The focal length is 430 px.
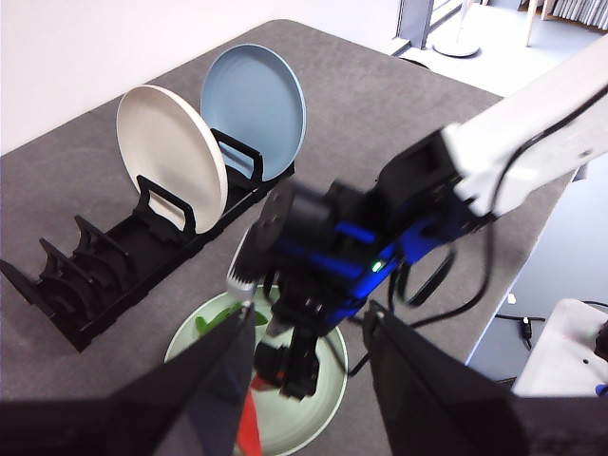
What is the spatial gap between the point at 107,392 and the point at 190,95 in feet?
2.022

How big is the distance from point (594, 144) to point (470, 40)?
2893 mm

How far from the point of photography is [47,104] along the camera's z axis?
2.576 ft

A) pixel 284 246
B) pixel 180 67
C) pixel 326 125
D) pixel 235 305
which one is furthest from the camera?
pixel 180 67

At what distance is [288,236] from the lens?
0.947 feet

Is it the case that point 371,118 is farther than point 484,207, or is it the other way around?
point 371,118

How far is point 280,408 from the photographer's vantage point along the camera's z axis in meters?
0.465

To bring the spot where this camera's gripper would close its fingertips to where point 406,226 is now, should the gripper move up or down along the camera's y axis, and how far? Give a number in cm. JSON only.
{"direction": "up", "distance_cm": 2.8}

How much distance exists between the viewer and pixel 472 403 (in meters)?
0.067

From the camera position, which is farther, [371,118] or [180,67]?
[180,67]

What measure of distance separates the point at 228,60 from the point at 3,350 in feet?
1.623

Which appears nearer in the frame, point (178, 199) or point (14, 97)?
point (178, 199)

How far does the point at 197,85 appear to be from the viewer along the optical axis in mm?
918

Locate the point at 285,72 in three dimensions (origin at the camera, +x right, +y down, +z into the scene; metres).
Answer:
(-0.038, -0.228, 0.631)

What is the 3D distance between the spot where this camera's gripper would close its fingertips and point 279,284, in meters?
0.211

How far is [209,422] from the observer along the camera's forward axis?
9.0 cm

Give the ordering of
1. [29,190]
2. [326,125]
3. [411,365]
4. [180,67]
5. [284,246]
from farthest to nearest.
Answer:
[180,67] > [326,125] > [29,190] > [284,246] > [411,365]

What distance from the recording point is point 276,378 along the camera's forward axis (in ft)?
1.134

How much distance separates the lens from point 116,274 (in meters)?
0.556

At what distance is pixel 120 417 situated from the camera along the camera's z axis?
0.185ft

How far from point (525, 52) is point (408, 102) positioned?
2351 mm

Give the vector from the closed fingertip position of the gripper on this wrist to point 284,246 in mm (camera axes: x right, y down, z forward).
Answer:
(-18, -15, 161)

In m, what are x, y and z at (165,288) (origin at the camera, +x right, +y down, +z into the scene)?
(-0.193, 0.079, 0.574)

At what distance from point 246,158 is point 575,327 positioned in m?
0.513

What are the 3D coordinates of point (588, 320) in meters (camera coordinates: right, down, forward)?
(0.344, 0.114, 0.537)

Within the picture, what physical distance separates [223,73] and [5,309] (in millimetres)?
447

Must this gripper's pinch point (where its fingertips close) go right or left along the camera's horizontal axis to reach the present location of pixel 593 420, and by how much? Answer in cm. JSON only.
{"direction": "right", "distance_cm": 3.5}
